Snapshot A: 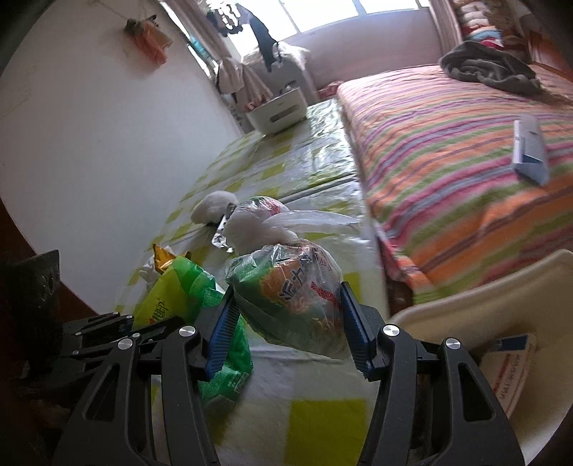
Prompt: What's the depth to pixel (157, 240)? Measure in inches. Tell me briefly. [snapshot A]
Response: About 20.3 in from the camera.

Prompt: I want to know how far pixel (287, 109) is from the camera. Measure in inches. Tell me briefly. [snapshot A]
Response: 25.8 in.

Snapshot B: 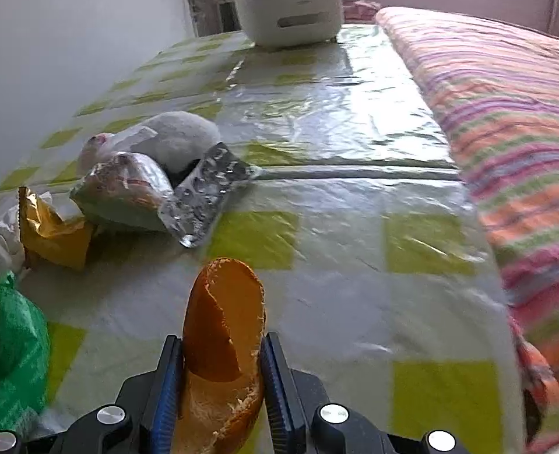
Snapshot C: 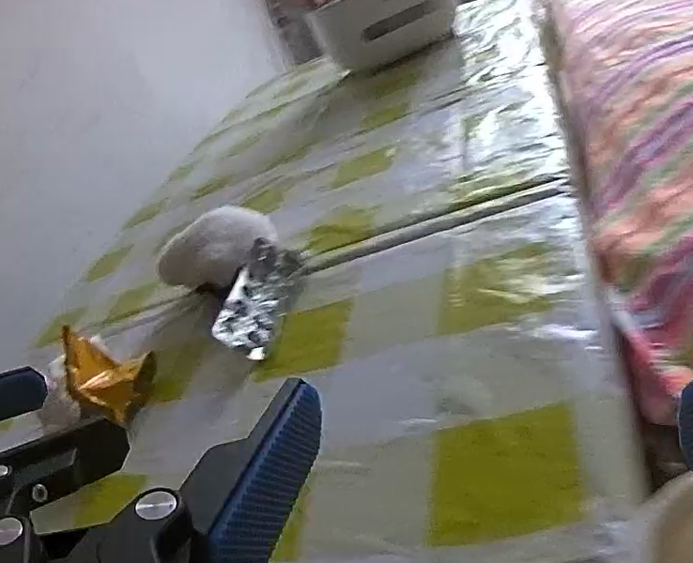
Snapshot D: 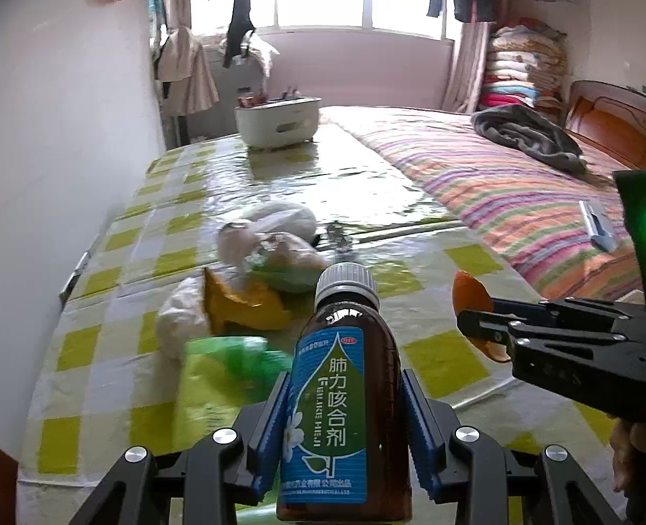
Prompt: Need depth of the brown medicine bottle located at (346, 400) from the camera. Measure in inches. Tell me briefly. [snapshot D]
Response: 3.3 in or so.

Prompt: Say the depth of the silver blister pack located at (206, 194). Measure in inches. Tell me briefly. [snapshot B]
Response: Around 10.1 in.

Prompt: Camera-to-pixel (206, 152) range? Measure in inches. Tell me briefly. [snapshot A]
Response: Looks like 45.1 in.

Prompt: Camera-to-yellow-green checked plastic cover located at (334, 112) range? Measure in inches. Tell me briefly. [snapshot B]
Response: About 14.9 in.

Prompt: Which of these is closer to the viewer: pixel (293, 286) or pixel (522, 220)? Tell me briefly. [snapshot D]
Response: Should be pixel (293, 286).

